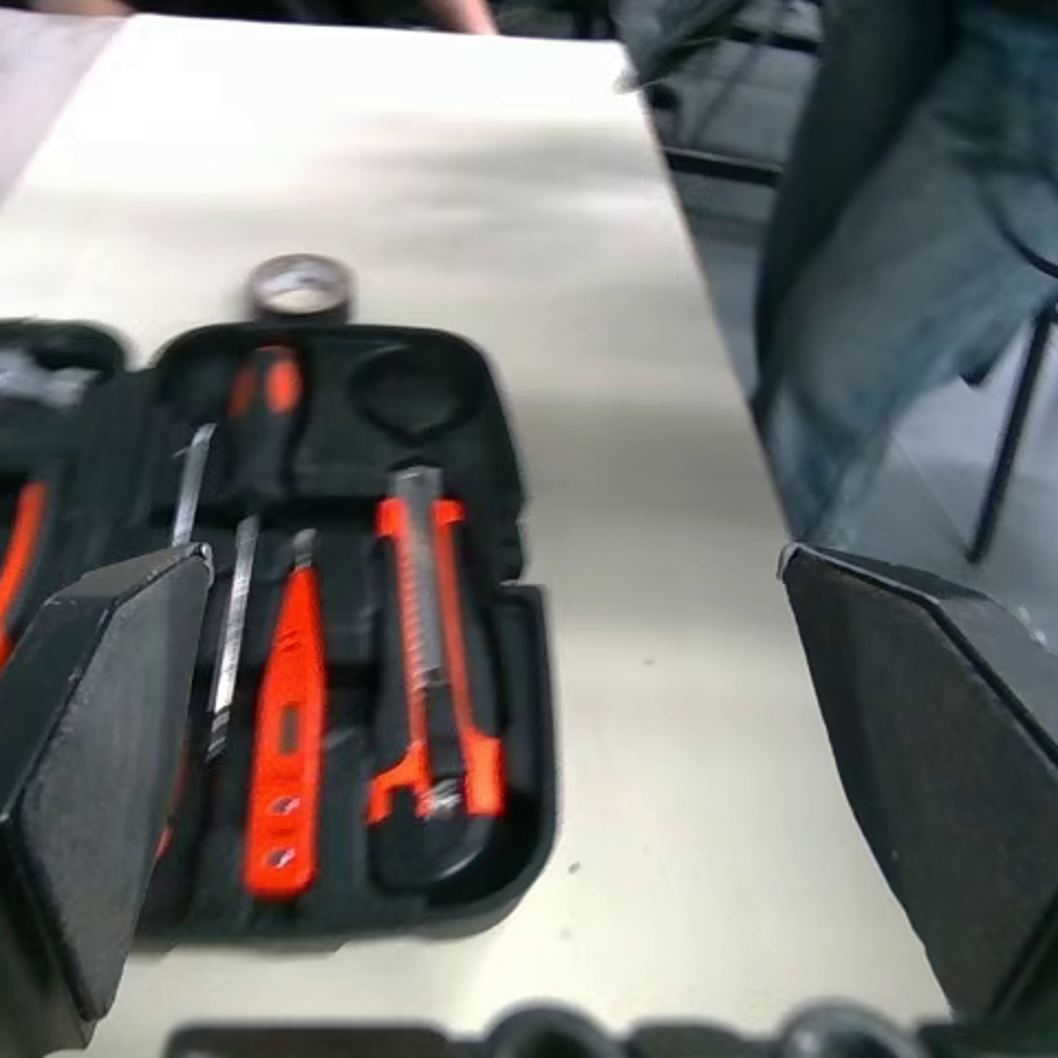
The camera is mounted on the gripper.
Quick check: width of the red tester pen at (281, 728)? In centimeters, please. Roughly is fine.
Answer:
around 2 centimeters
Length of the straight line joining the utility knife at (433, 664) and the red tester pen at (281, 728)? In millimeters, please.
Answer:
around 50 millimeters
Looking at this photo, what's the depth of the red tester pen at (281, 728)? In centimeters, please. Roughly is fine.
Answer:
around 25 centimeters
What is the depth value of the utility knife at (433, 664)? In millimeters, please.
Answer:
around 268 millimeters
